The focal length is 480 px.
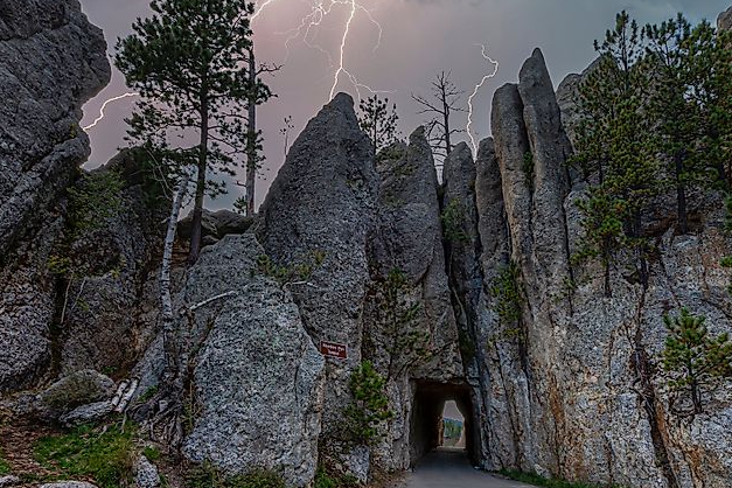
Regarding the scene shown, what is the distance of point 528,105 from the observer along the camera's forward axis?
20587 mm

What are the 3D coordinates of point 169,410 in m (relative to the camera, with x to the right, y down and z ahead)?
(-4.87, 4.18, 12.89)

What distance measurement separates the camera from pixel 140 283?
762 inches

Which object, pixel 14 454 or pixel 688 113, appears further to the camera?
pixel 688 113

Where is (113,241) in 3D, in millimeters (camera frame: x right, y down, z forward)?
(-8987, -133, 18422)

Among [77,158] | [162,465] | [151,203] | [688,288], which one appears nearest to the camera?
[162,465]

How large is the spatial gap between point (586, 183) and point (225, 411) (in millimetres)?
14904

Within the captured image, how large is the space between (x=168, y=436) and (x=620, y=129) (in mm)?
16256

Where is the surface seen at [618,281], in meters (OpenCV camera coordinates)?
(8.45, 1.27, 15.43)

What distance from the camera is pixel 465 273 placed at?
22.9 m

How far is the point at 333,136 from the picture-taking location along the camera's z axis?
18386mm

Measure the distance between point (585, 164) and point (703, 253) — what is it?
221 inches

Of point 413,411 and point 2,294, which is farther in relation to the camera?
point 413,411

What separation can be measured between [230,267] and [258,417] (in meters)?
4.99

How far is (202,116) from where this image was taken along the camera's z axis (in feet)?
61.5

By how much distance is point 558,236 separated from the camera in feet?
58.1

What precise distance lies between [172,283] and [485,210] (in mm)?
14040

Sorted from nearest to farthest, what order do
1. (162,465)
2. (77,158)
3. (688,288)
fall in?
(162,465) → (688,288) → (77,158)

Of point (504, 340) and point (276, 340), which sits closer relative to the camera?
point (276, 340)

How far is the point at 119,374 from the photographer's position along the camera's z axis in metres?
17.0

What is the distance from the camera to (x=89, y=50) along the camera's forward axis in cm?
1966

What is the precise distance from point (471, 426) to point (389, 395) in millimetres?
13092

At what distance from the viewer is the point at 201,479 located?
1080 centimetres
